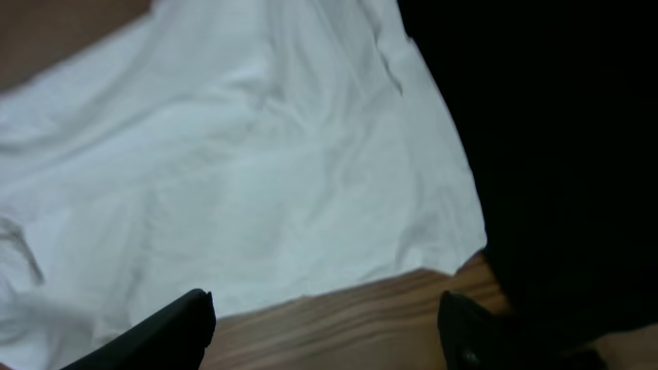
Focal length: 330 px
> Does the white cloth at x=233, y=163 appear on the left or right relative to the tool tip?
left
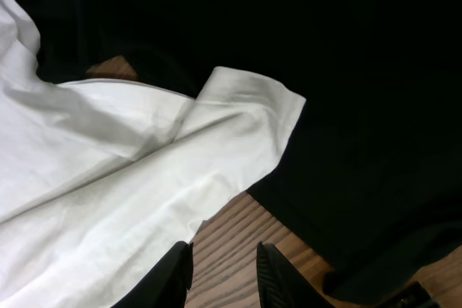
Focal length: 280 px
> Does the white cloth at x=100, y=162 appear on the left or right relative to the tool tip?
left
